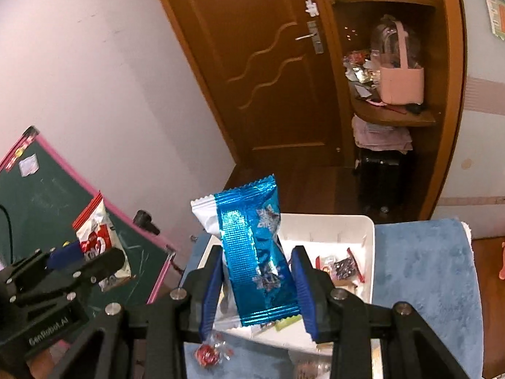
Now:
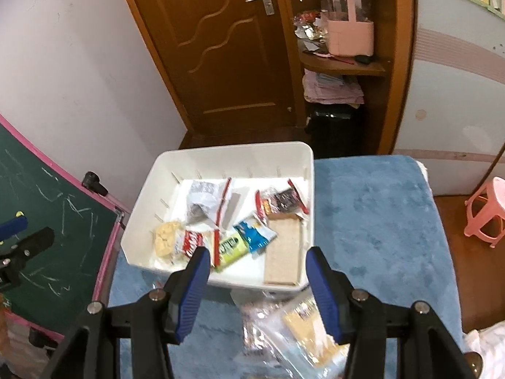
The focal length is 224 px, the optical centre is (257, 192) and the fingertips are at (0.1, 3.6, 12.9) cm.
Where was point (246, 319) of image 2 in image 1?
[301, 375]
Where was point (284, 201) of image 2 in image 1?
[343, 270]
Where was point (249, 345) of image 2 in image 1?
out of view
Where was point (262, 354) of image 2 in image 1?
out of view
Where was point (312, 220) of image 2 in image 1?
[369, 289]
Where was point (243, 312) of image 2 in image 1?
[300, 369]
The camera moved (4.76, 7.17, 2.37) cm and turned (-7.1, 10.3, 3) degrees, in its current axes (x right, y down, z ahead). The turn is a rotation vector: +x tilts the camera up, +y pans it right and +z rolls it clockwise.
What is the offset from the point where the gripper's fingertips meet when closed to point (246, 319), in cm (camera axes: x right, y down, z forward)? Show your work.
In image 1: (301, 375)
Lens distortion: too large to triangulate
Depth ~ 27.4 cm
Right of the camera ~ -1.5 cm
Down from the camera ~ 17.5 cm
From the fingertips = (right, down, depth) - fingertips = (-1.5, 17.5, 27.4) - (0.1, 3.6, 12.9) = (-1.6, 13.9, 14.5) cm
Between the fingers? no
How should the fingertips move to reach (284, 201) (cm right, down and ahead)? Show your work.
In image 1: (343, 270)
Lens distortion: too large to triangulate
Depth ~ 39.1 cm
Right of the camera = (x - centre x) * depth / focal length = (284 - 257) * 39.1 / 224 = 4.7 cm
Down from the camera = (y - centre y) * depth / focal length = (201 - 192) * 39.1 / 224 = 1.6 cm
From the fingertips = (right, down, depth) - fingertips = (4.7, 1.6, 39.1) - (0.1, 3.6, 12.9) = (4.6, -2.0, 26.2) cm
Between the fingers? no
